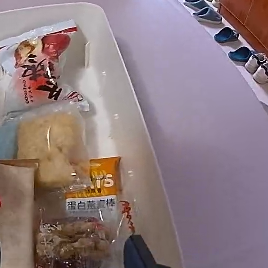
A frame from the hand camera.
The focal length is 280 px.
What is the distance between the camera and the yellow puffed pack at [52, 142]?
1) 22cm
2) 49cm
1) 22cm
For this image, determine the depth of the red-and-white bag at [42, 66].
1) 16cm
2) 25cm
2) 25cm
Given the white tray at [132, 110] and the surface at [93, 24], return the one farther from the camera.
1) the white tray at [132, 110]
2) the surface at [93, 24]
2) the surface at [93, 24]
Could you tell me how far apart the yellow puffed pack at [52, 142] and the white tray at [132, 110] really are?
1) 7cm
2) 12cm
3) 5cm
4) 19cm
1) 7cm
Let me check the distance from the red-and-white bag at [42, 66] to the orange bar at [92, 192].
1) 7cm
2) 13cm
2) 13cm
